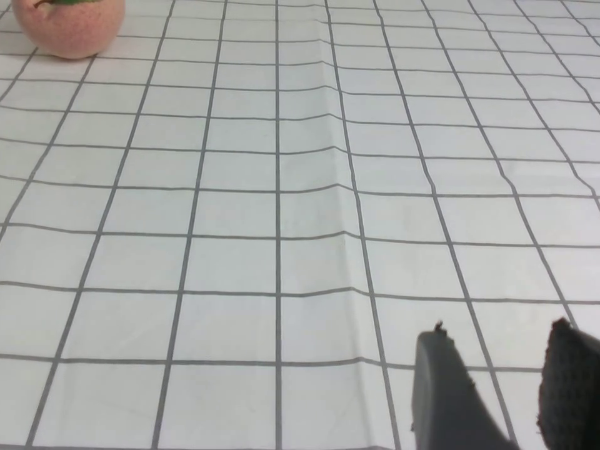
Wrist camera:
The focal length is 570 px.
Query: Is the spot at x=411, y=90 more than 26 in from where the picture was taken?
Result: No.
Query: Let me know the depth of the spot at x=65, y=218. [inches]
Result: ~11.7 in.
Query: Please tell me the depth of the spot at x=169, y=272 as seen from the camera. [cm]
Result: ~27.5 cm.
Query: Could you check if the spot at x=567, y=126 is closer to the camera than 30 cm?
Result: No.
